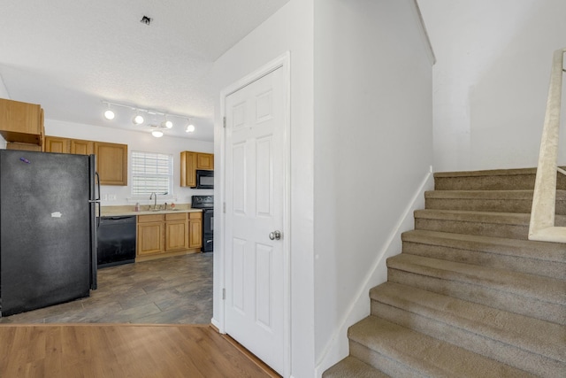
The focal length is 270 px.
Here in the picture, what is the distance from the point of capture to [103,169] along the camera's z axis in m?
4.87

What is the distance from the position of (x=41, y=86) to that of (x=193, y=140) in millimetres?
3143

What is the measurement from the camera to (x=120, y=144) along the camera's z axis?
507 cm

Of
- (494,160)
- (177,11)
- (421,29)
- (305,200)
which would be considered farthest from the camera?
(494,160)

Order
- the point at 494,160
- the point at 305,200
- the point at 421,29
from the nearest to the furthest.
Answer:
the point at 305,200
the point at 421,29
the point at 494,160

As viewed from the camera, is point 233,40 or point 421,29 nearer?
point 233,40

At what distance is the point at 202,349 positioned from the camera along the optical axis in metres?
2.15

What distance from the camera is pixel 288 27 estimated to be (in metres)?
1.78

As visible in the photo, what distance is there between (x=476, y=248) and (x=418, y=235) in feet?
1.33

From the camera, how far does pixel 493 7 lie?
336 centimetres

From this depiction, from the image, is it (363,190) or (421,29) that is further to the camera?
(421,29)

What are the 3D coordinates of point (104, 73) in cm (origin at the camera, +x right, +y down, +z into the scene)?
(-187, -122, 285)

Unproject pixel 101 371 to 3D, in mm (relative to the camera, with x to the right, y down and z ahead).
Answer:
(-1262, 1265, 1885)

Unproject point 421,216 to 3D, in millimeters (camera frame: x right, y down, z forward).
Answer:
(1253, 248, 2457)

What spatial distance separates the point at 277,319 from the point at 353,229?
31.7 inches

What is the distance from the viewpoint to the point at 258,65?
6.70ft

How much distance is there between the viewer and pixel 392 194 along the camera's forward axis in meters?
2.27

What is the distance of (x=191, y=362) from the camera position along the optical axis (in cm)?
198

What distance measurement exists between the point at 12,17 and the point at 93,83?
1.17 metres

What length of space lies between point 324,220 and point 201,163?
4907 mm

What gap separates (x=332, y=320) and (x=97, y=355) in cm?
182

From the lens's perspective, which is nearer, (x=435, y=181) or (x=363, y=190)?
(x=363, y=190)

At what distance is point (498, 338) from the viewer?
54.2 inches
